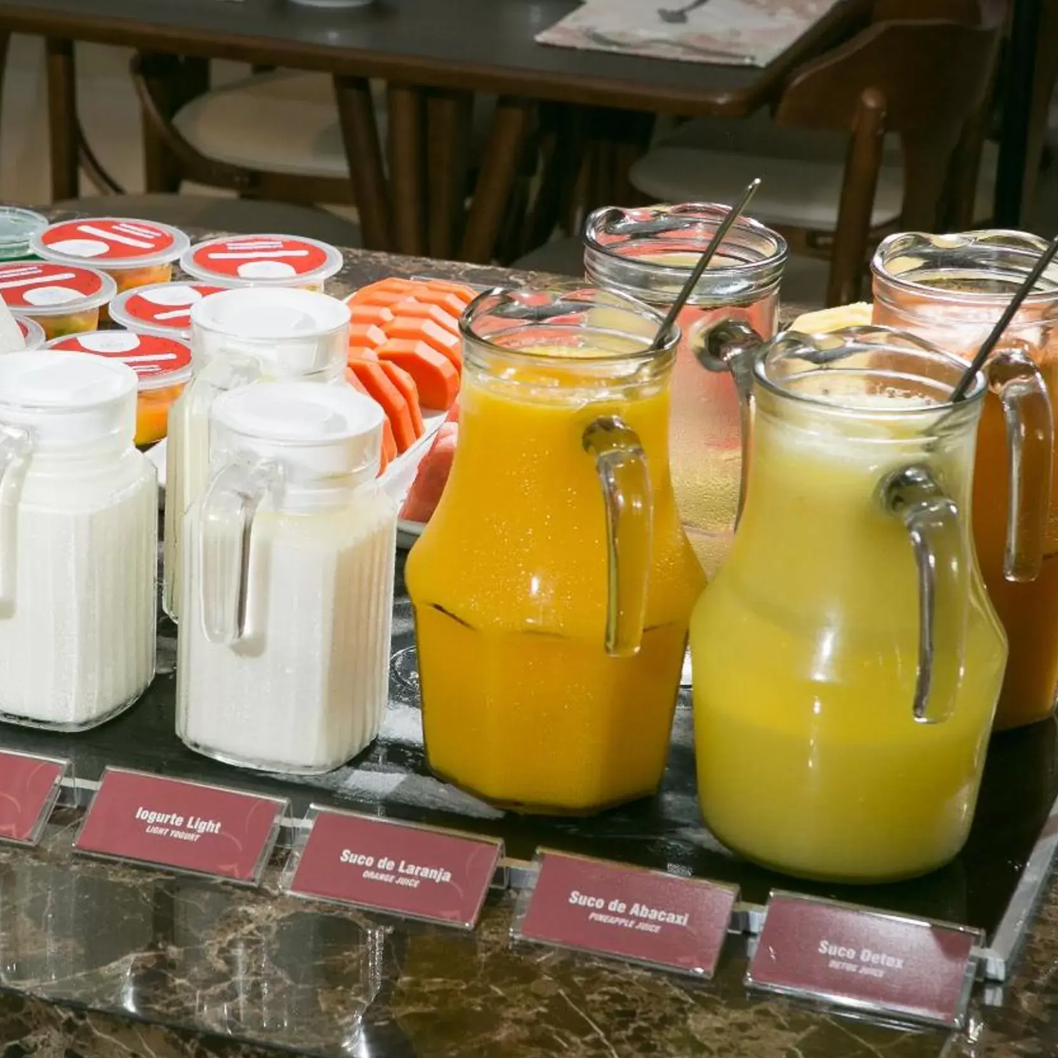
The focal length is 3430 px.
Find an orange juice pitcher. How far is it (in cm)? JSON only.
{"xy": [554, 560], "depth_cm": 158.6}
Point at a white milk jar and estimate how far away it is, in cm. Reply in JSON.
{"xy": [287, 581], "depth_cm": 161.4}
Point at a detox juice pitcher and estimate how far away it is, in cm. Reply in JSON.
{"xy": [849, 617], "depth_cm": 153.3}
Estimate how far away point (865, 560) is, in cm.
152.4
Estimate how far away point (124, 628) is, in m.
1.698
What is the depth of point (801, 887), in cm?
160.0
